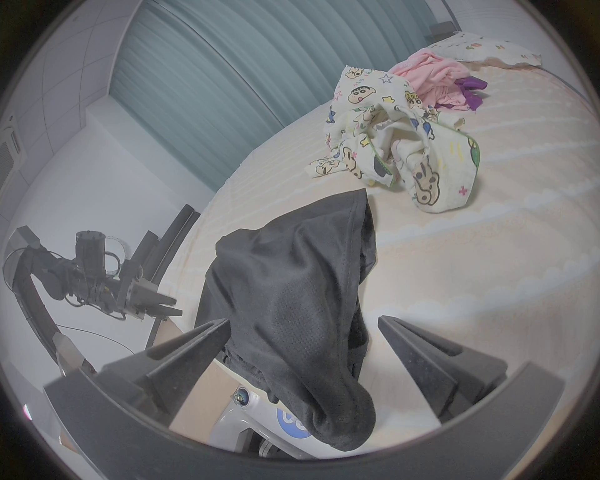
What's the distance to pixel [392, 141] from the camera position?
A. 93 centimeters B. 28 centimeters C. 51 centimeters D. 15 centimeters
D
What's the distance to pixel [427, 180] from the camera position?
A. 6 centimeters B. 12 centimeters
B
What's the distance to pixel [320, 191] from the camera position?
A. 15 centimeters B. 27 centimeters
B
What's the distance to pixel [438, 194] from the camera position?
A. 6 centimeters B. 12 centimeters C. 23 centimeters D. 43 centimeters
B
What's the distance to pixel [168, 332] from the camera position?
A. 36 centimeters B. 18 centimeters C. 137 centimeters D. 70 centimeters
C
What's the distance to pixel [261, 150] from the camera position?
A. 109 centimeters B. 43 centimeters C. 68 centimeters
A
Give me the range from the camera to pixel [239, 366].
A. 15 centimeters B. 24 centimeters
A
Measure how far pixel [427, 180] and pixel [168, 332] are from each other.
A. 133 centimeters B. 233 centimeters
B
